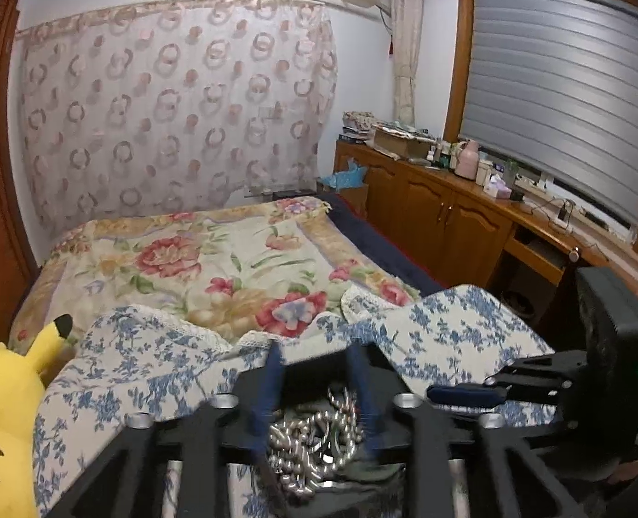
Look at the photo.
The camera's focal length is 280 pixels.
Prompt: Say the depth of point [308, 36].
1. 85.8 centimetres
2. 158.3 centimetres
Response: 2

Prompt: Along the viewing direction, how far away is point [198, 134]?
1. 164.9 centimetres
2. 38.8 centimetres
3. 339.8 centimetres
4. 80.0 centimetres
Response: 1

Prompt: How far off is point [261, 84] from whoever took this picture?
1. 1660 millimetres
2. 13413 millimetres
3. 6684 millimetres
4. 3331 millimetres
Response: 1

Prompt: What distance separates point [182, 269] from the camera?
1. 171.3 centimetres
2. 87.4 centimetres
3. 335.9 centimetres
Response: 2

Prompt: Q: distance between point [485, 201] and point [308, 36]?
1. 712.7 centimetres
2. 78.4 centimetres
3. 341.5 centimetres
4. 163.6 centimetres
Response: 4

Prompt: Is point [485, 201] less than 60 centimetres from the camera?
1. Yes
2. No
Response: 2

